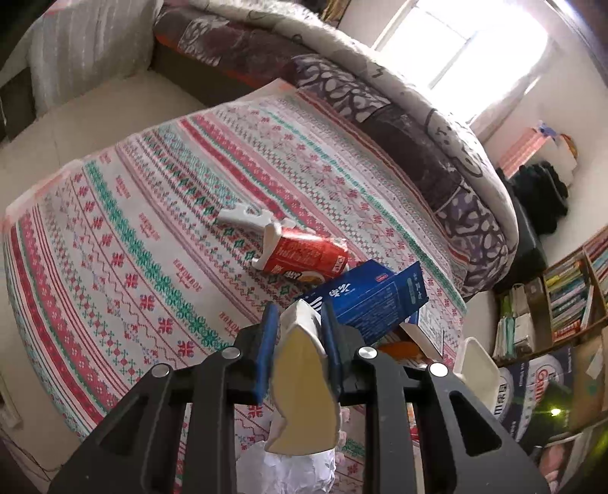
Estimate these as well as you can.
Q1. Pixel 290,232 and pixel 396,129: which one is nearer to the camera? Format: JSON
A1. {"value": "pixel 290,232"}

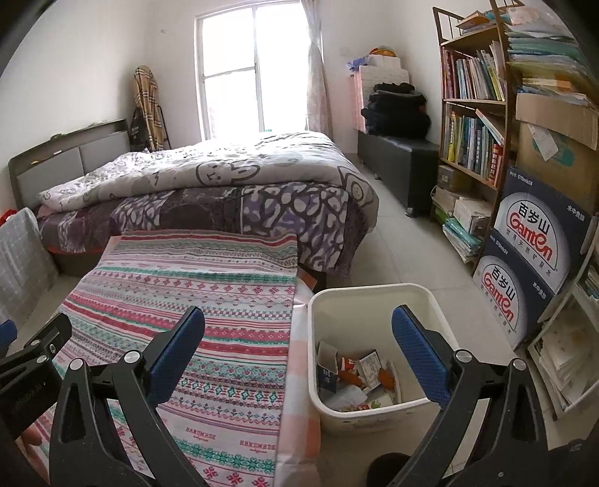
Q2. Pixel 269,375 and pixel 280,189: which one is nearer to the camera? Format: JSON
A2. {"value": "pixel 269,375"}

